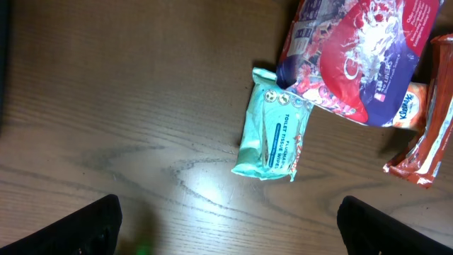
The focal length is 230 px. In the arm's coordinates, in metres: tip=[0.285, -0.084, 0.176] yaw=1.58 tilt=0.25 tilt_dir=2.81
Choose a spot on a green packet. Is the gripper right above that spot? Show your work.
Green packet: at (279, 112)
Spot straight below the gripper: (214, 121)
Gap right in the image ≈ 0.068 m
Gap up in the image ≈ 0.016 m
Image right, in the arm's axes = (cos(yaw), sin(yaw)) = (cos(1.58), sin(1.58)) = (-0.009, 1.000)
Image up, in the arm's axes = (-sin(yaw), cos(yaw)) = (-1.000, -0.009)
Move = gap right · image right + gap up · image up = 0.068 · (-0.009, 1.000) + 0.016 · (-1.000, -0.009) = (-0.017, 0.068) m
Goal = tip + move = (0.285, -0.084) + (-0.017, 0.068) = (0.268, -0.016) m
Distance to move = √((-0.017)² + 0.068²) = 0.070 m
Lined up (within 0.02 m)? 0.070 ≥ 0.02, so no
